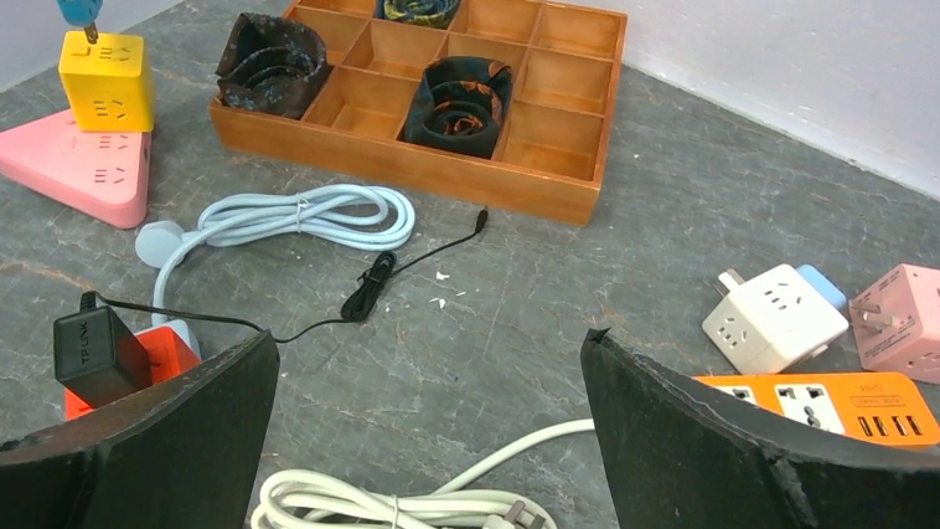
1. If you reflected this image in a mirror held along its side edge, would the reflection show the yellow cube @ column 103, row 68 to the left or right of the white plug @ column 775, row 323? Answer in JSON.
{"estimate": "right"}
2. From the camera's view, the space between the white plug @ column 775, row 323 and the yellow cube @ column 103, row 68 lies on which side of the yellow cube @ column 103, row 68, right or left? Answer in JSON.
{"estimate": "right"}
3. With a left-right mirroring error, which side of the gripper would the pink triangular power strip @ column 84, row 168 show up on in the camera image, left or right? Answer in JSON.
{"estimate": "right"}
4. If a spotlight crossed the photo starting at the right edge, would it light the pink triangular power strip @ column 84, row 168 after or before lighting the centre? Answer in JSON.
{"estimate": "after"}
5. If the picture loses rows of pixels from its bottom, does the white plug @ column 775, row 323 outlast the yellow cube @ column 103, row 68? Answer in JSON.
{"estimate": "no"}
